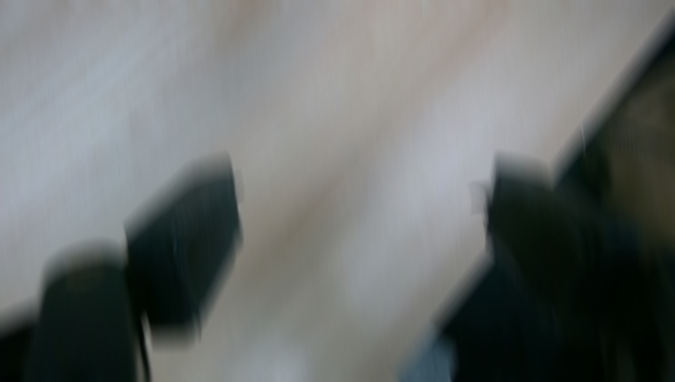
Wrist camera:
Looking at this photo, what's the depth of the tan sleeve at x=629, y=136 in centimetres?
Depth: 26.4cm.
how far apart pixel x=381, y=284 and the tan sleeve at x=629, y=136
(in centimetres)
roughly 23.7cm
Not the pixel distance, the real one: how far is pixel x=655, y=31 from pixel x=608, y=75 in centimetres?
Just about 4.4cm.
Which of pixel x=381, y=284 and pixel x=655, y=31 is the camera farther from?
Pixel x=655, y=31 lies farther out.
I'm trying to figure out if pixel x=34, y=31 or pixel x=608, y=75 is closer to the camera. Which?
Pixel x=34, y=31 is closest.
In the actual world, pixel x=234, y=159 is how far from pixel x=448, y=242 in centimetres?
I'd say 12.0cm.
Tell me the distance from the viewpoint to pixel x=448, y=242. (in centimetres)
Roughly 18.6cm.
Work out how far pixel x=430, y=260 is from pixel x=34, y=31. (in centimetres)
Around 22.2cm, point to point.
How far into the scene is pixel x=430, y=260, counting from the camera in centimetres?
18.4cm.
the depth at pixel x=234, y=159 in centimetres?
The camera is 17.2cm from pixel x=234, y=159.
